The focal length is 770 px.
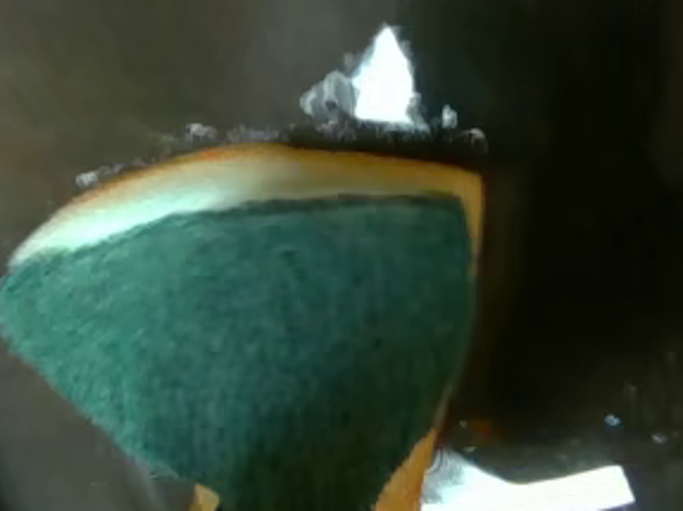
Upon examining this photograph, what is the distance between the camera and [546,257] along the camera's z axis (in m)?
0.10

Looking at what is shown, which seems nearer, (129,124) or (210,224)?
(210,224)

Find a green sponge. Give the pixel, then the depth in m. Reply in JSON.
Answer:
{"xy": [253, 331], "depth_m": 0.075}

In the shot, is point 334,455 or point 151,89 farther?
point 151,89

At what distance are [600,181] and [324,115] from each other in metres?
0.03

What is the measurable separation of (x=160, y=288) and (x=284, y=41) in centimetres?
3.5

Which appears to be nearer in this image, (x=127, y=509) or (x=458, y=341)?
(x=458, y=341)

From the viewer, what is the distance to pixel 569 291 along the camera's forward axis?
0.319 ft

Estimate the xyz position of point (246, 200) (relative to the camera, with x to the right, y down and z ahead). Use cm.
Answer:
(-1.0, -0.6, 7.8)

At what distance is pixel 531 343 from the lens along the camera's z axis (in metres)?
0.10

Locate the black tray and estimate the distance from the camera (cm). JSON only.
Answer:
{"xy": [681, 177], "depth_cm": 9.0}

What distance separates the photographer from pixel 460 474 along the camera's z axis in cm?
10.9

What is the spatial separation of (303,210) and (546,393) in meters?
0.05

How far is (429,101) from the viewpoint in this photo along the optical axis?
92 mm

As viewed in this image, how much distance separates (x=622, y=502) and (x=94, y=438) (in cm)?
7.7

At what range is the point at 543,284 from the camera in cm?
9.7

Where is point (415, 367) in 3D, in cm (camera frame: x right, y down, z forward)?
(0.7, 1.1, 7.8)

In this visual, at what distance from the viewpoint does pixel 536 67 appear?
3.51 inches

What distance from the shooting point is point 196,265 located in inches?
3.00
